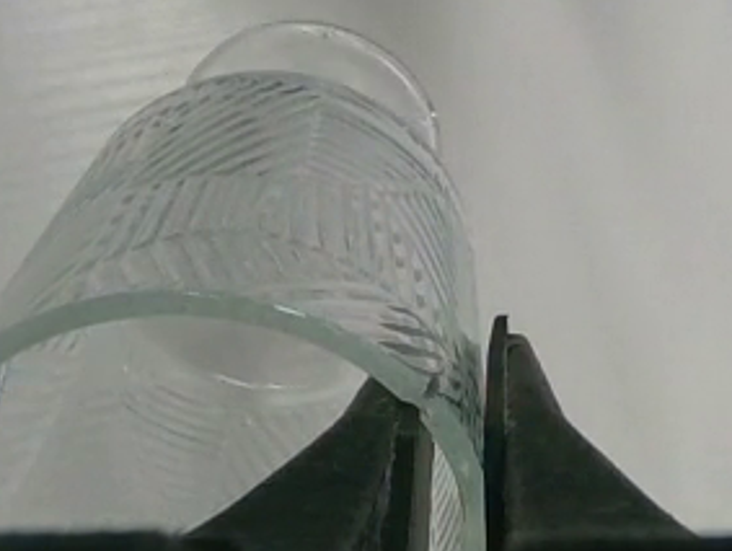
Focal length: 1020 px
1. Depth estimate for the surface at (671, 210), please. (in inches)
10.8 inches
2. Can you tell me whether the surface at (562, 389) or the surface at (301, 306) is closer to the camera?
The surface at (301, 306)
3. i need the depth for the surface at (632, 430)
(in inches)
10.4 inches
4. In the actual world, the surface at (319, 47) is how far from the surface at (632, 430)? (in inches)
5.0 inches
5. Which object, the surface at (353, 303) or the surface at (319, 47), has more distance to the camera?
The surface at (319, 47)
6. Between the surface at (360, 482) and the surface at (671, 210), how far is it? (in inches)
8.0 inches
